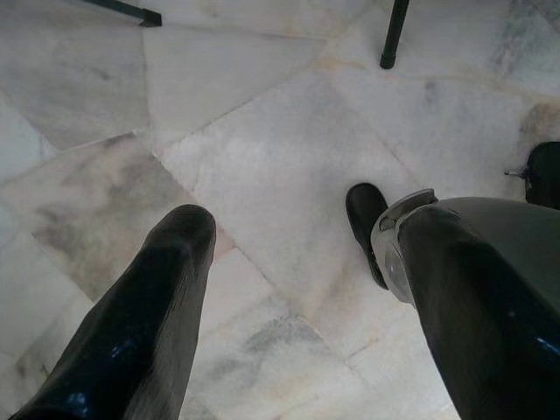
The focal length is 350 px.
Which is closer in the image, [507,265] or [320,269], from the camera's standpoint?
[507,265]

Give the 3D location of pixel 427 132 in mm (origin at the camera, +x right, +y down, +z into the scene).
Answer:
(231, -125, 558)

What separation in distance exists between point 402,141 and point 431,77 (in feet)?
0.35

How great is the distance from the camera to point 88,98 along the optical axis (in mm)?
586

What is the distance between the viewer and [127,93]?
0.58 metres

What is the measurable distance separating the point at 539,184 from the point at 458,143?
13.2cm

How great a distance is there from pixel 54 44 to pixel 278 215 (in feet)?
1.53

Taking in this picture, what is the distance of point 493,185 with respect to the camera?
55.7 cm

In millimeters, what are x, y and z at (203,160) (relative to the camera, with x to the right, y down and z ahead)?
(-131, -84, 591)

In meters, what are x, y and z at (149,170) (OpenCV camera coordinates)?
(-0.224, -0.069, 0.594)

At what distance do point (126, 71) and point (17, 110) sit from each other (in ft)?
0.68

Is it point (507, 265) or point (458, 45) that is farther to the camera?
point (458, 45)

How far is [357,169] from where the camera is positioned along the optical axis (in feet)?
1.90

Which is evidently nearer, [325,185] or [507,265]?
[507,265]

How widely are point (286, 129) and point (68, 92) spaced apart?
1.220 ft

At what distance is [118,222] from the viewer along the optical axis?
23.77 inches

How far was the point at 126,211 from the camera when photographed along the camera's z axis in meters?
0.60

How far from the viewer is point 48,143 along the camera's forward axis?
59.9 cm

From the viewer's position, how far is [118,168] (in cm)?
59.5

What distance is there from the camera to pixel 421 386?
598 mm

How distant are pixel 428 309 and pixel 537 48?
0.63 m
